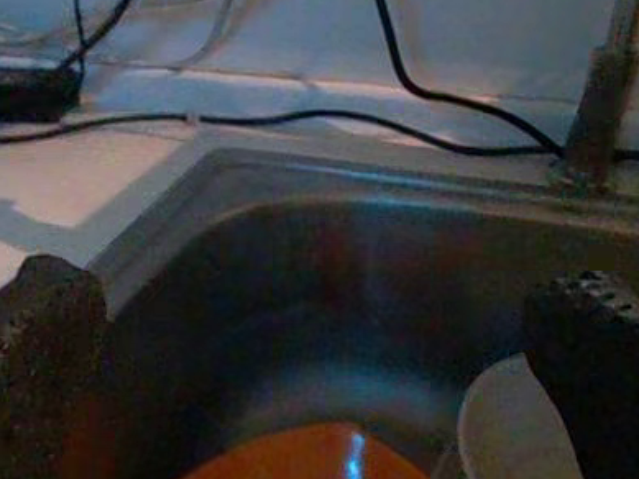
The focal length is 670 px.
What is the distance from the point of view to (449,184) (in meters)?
0.456

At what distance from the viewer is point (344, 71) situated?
1.687 ft

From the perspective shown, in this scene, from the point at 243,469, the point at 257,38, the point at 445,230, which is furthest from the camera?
the point at 257,38

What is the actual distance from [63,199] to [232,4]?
0.201m

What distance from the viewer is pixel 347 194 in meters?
0.447

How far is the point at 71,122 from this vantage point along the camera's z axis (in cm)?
53.6

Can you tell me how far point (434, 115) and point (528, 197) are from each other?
10.0 centimetres

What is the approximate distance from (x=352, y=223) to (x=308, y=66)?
147 millimetres

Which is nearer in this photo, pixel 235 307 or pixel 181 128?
pixel 235 307

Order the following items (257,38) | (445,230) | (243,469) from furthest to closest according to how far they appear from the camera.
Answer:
(257,38), (445,230), (243,469)

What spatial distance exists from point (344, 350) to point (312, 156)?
0.144 metres

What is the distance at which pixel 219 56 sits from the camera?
1.734 ft

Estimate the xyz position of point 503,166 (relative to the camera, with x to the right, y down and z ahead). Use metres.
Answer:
(0.129, -0.052, 0.476)

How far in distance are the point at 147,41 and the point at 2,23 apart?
136mm

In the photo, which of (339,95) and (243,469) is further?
(339,95)

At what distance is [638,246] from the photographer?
0.414 metres

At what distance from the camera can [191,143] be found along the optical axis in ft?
1.651

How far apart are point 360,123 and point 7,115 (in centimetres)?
29.3

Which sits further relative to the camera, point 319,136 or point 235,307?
point 319,136

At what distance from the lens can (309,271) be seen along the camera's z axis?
45.9 centimetres

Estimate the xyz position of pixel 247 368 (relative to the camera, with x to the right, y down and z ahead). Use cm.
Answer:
(-5.1, 9.0, 45.6)

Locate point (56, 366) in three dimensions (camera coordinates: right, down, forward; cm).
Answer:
(-3.3, 1.6, 8.0)

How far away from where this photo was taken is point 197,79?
20.99 inches
